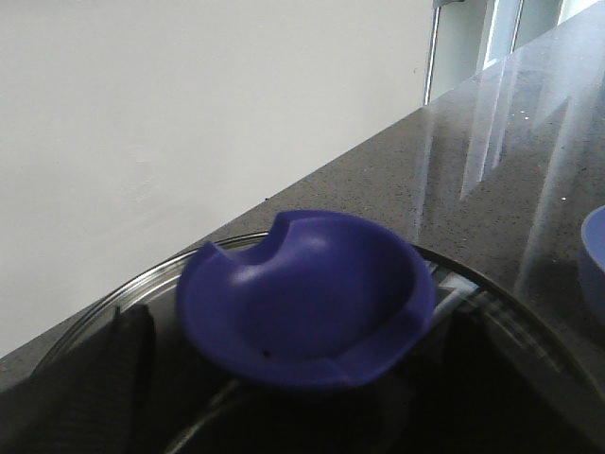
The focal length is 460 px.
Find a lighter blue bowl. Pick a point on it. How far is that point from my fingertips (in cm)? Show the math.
Where the fingertips would meet: pixel (301, 340), depth ~ 11.6 cm
Lighter blue bowl: pixel (589, 248), depth ~ 31.4 cm
Ahead = object depth - fingertip depth = 31.4 - 11.6 = 19.8 cm
Right of the fingertips ~ 19.1 cm
Down from the fingertips ~ -0.6 cm
Distance = sqrt(ahead**2 + right**2 + down**2) = sqrt(19.8**2 + 19.1**2 + (-0.6)**2) = 27.5 cm
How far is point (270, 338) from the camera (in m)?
0.11
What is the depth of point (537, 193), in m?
0.51
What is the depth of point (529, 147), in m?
0.61
